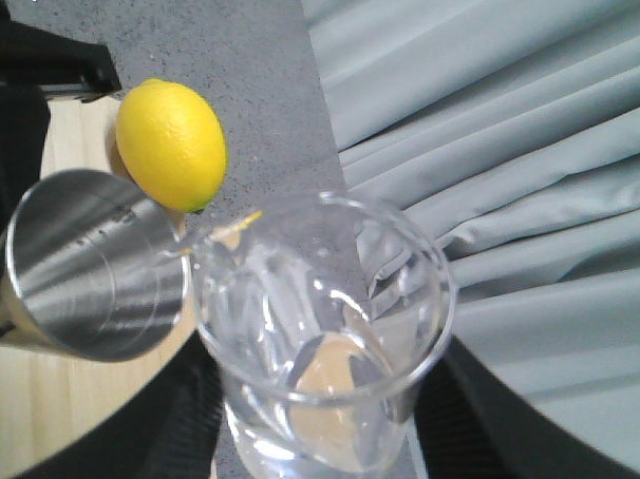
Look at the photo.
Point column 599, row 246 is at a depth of 51.8 cm.
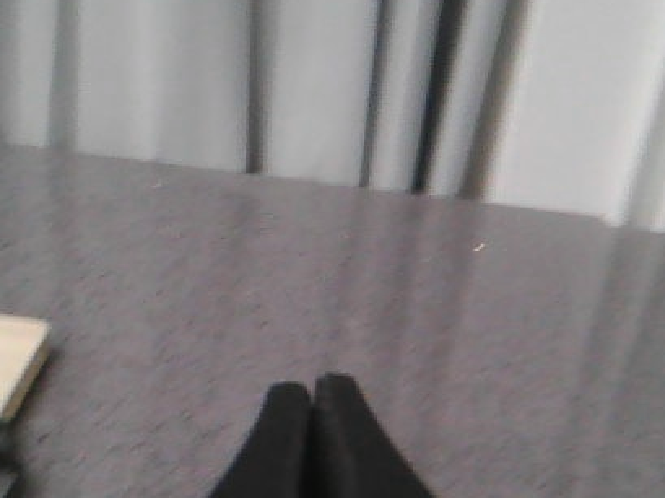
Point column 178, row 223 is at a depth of 61.1 cm.
